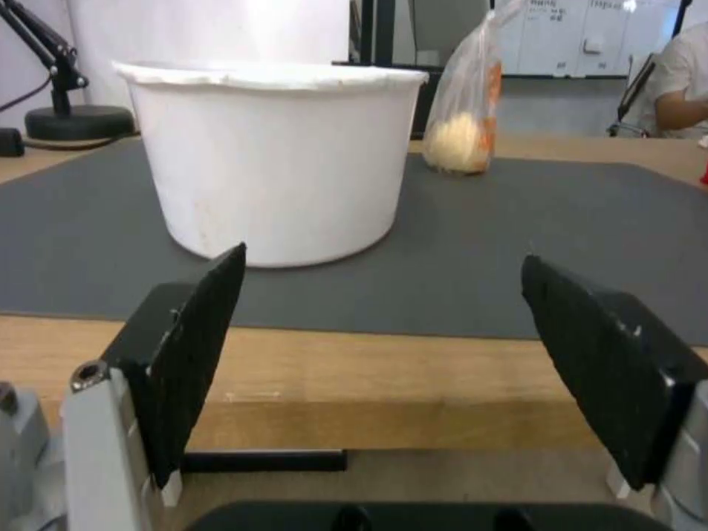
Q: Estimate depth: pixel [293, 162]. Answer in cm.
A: 21 centimetres
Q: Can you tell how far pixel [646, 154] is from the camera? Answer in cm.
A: 65 centimetres
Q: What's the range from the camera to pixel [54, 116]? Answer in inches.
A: 22 inches
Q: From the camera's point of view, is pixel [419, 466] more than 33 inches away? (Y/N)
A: Y
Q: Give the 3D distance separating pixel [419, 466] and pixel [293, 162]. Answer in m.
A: 1.05 metres
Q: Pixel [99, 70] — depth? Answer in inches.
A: 28 inches
